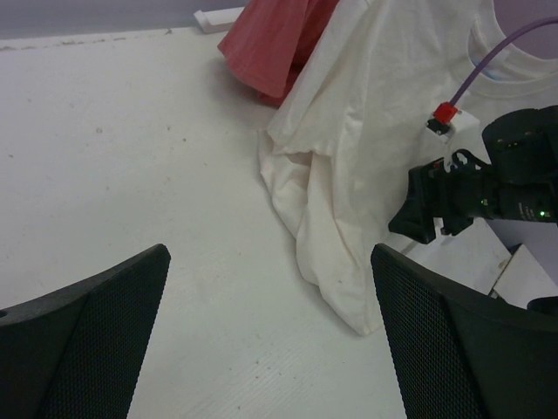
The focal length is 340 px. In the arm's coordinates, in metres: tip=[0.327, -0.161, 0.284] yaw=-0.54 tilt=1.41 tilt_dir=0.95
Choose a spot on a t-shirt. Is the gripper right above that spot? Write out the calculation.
T-shirt: at (342, 144)
Where the gripper would land: (162, 357)
Offset right in the image: about 0.168 m
Offset up in the image: about 0.259 m
Image right, in the arm's axes = (cos(yaw), sin(yaw)) = (cos(-0.54), sin(-0.54)) = (0.858, -0.514)
Image up, in the arm's axes = (-sin(yaw), cos(yaw)) = (0.514, 0.858)
Move = offset right * image right + offset up * image up = 0.168 * (0.858, -0.514) + 0.259 * (0.514, 0.858) = (0.277, 0.136) m
New position = tip + move = (0.327, -0.161) + (0.277, 0.136) = (0.604, -0.025) m
Length of the move = sqrt(0.277^2 + 0.136^2) = 0.309 m
Lined up (within 0.02 m)? 0.309 >= 0.02, so no
